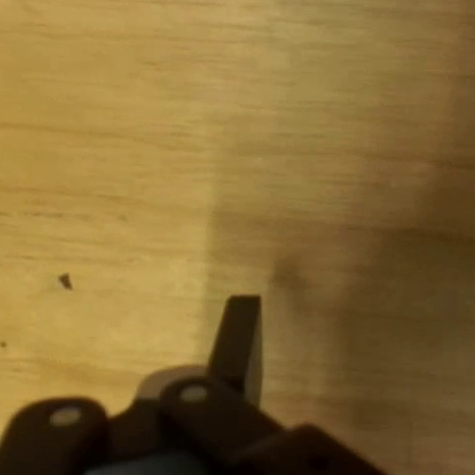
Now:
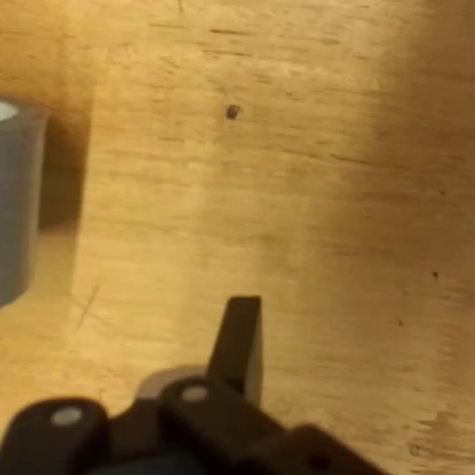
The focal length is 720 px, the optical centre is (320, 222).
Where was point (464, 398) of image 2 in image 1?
out of view
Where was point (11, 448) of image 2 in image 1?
on the gripper
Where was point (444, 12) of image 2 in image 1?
out of view
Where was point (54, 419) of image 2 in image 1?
on the gripper
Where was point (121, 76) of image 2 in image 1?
out of view
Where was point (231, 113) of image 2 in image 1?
out of view
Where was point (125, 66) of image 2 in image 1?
out of view
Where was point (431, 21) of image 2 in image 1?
out of view
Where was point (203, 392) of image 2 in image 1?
on the gripper
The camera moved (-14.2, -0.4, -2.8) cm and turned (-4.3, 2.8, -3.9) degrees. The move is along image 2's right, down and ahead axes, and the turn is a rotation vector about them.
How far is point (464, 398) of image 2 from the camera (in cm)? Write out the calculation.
In image 1: out of view, so can't triangulate
Depth ≈ 24.4 cm
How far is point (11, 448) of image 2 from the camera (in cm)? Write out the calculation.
In image 1: it moves with the camera, so can't triangulate
Depth ≈ 10.0 cm
